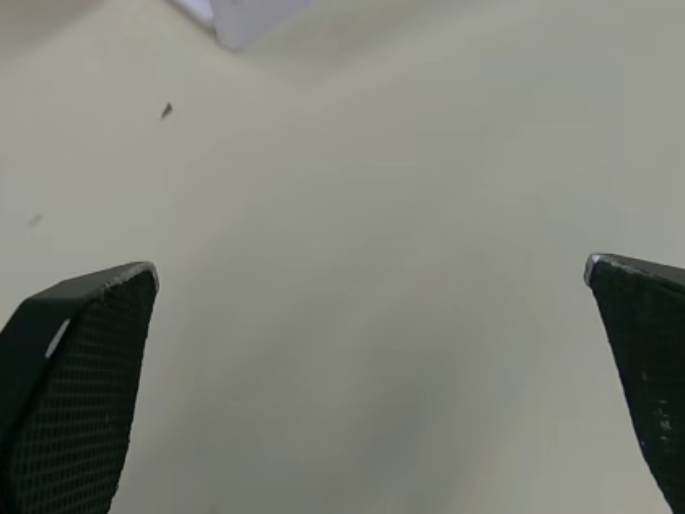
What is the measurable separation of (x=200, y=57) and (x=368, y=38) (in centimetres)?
6.8

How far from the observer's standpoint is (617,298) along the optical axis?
0.096m

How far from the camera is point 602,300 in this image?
0.101 metres

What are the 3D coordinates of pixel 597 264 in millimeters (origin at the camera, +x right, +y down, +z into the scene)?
(40, 1, 101)

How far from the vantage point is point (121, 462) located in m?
0.083

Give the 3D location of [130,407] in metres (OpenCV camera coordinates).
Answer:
(-0.029, 0.021, 0.088)

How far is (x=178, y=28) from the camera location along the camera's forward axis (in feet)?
0.855

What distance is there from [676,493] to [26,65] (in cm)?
26.6

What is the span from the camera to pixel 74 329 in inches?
2.72

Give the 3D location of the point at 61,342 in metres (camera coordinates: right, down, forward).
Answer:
(-0.030, 0.009, 0.067)

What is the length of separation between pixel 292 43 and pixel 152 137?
2.73 inches

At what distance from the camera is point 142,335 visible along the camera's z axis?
9.3 centimetres

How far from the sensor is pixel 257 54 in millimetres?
252

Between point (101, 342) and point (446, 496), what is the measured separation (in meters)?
0.086

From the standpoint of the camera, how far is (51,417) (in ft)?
0.209

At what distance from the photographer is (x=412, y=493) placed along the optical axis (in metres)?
0.137
